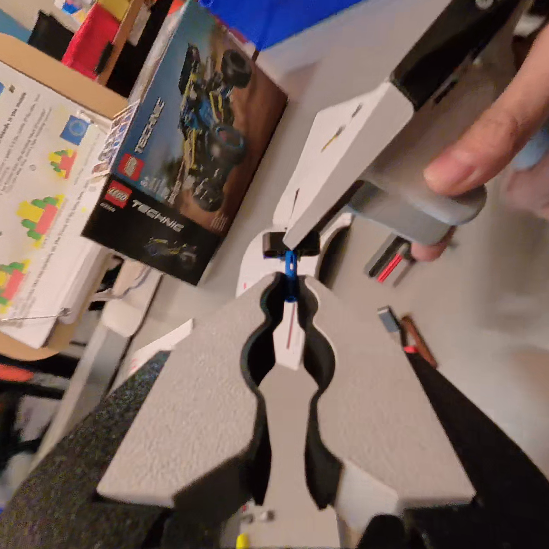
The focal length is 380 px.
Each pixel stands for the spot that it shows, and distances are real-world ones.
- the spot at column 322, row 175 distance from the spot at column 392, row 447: 4.1 in.
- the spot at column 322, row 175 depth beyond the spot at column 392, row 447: 3.1 in.
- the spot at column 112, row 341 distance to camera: 23.9 in.
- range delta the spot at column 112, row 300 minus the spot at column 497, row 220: 16.7 in.
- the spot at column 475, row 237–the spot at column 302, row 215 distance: 6.0 in.
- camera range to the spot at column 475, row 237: 9.6 in.
